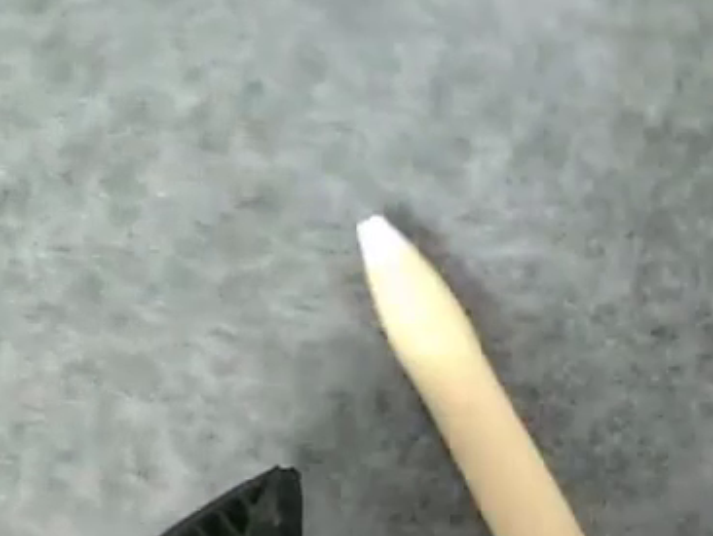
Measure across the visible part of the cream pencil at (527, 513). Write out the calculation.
Actual size ≈ 1.1 cm
Edge pixels: (492, 533), (563, 495)
Size in the image = √((563 − 492)² + (533 − 495)²) = 81 px
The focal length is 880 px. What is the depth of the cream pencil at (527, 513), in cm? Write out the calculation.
Distance from the camera = focal length × actual size ÷ size in the image = 880 × 1.1 ÷ 81 = 12.0 cm
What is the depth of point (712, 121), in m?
0.131
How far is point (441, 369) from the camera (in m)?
0.121
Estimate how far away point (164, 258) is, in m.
0.127
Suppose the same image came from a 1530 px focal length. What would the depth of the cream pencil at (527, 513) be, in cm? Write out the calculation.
Distance from the camera = focal length × actual size ÷ size in the image = 1530 × 1.1 ÷ 81 = 20.8 cm
